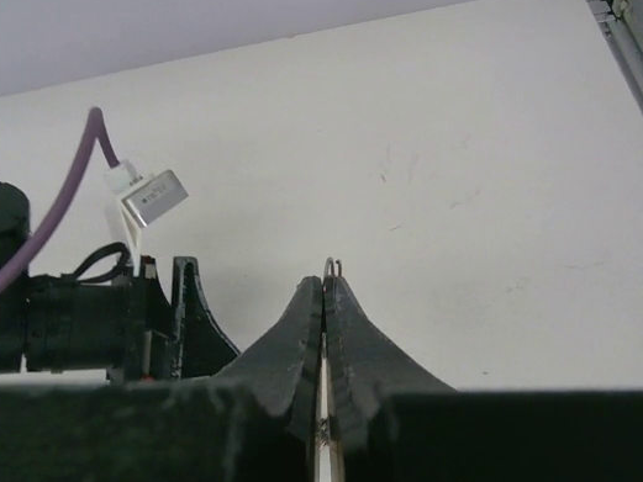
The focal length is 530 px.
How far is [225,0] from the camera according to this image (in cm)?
72.2

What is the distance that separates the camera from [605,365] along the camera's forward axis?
0.454m

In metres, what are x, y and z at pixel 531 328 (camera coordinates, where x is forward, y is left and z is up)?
(0.484, -0.191, -0.080)

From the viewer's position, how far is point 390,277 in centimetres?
54.0

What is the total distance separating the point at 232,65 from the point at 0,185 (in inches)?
20.66

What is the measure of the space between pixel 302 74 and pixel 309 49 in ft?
0.163

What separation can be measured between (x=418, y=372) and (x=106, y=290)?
305 millimetres

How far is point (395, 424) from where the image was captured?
0.032m

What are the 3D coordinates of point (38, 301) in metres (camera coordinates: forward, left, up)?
(0.325, 0.171, -0.037)

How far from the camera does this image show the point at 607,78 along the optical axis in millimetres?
605

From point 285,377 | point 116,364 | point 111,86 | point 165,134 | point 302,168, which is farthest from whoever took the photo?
point 111,86

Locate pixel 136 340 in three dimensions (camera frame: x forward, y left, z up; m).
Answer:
(0.333, 0.115, -0.062)

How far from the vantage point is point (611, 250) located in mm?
502

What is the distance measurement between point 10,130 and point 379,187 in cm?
59.3

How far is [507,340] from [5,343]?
39.4 centimetres

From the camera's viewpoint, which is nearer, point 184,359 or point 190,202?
point 184,359

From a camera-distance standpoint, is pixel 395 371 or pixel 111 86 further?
pixel 111 86

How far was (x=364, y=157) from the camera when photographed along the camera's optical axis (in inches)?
24.68

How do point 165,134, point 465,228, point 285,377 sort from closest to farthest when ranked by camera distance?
1. point 285,377
2. point 465,228
3. point 165,134

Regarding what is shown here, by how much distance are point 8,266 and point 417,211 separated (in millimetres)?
397

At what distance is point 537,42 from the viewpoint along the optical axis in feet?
2.159

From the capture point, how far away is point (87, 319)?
334 mm
